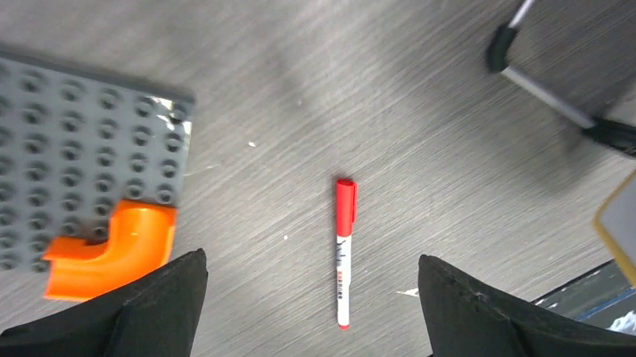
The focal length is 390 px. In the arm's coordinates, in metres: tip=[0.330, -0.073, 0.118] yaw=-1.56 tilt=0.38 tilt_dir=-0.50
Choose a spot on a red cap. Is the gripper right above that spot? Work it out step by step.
Red cap: at (344, 184)
Spot straight below the gripper: (281, 158)
Error right in the picture ≈ 0.039 m
Error up in the picture ≈ -0.019 m
Picture right, in the arm's axes = (cos(yaw), sin(yaw)) = (cos(-1.56), sin(-1.56)) = (0.011, -1.000)
Picture up, in the arm's axes = (-sin(yaw), cos(yaw)) = (1.000, 0.011)
Move = error right × picture right + error up × picture up = 0.039 × (0.011, -1.000) + (-0.019) × (1.000, 0.011) = (-0.019, -0.039) m
New position = tip + move = (0.330, -0.073) + (-0.019, -0.039) = (0.311, -0.112) m
Distance to move = √((-0.019)² + (-0.039)²) = 0.043 m
Lined up (within 0.02 m)? 0.043 ≥ 0.02, so no
